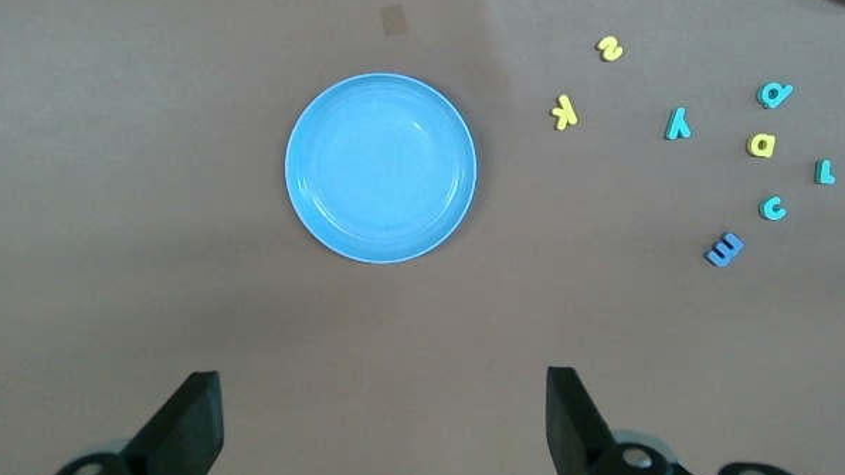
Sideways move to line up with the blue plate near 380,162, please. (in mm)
Estimate: 34 mm to the left.

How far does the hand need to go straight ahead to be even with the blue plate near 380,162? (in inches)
16.9 in from the fingertips.

